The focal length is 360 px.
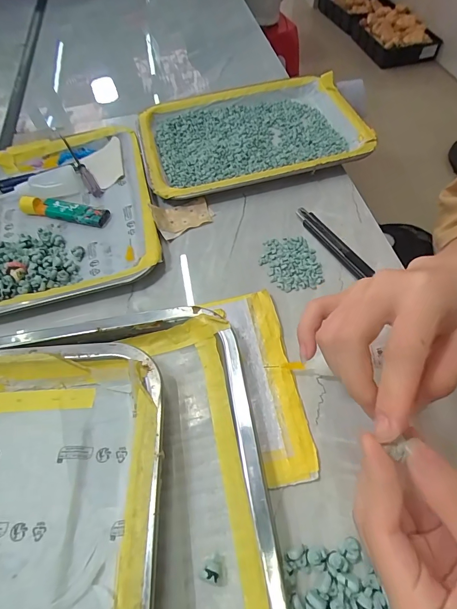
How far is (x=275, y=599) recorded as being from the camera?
191 millimetres

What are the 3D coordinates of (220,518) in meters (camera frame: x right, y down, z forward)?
(-0.005, 0.137, 0.230)

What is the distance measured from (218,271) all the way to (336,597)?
257 millimetres

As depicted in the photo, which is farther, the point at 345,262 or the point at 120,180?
the point at 120,180

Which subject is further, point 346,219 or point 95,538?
point 346,219

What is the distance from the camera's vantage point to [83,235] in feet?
1.291

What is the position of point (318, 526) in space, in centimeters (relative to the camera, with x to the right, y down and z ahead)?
(5.7, 13.9, 22.6)

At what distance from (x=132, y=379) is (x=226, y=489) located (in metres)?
0.099

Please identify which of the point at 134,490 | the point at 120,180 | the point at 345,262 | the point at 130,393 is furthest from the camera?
the point at 120,180

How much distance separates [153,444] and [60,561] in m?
0.081

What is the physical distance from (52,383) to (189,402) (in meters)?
0.104

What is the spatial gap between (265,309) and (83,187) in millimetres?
284

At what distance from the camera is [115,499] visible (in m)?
0.227

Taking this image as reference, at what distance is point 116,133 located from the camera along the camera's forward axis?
0.481m

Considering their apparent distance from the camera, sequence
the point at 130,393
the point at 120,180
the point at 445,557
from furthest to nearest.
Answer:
1. the point at 120,180
2. the point at 130,393
3. the point at 445,557

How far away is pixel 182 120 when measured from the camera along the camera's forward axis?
0.496 metres

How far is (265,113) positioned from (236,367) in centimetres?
39.3

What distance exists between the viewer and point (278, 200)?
1.323 ft

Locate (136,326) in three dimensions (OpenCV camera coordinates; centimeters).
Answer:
(-7.6, 1.8, 29.6)

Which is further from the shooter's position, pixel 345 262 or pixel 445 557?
pixel 345 262

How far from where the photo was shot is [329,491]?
0.772 feet

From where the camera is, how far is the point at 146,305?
333 mm

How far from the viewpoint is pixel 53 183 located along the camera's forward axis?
43.3 centimetres
